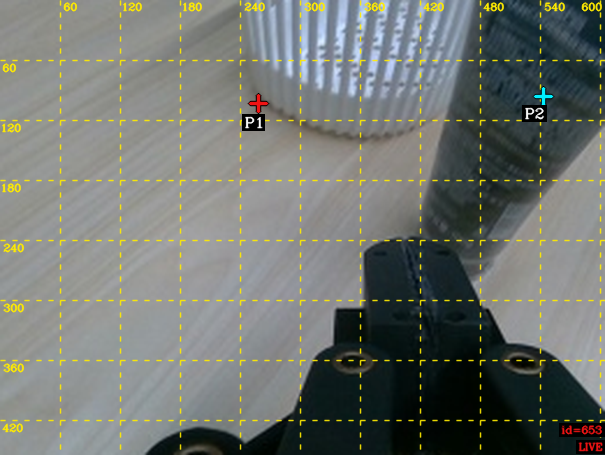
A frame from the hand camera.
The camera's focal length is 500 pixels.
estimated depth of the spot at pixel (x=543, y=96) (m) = 0.14
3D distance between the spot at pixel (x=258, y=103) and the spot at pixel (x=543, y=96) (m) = 0.17
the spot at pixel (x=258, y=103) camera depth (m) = 0.28
